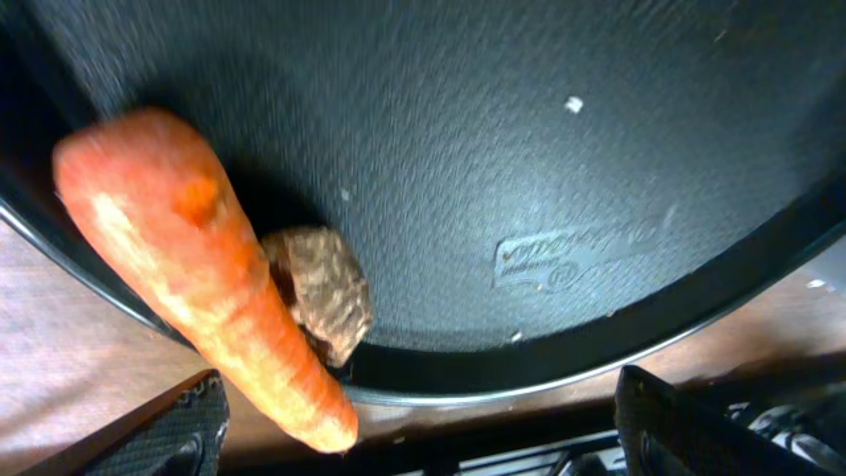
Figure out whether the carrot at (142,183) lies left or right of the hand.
left
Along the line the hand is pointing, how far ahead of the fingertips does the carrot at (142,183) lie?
1.2 centimetres
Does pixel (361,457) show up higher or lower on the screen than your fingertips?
lower
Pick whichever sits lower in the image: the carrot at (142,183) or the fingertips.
the fingertips
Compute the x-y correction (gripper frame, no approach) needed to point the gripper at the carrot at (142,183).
5.7 centimetres left / 4.4 centimetres up
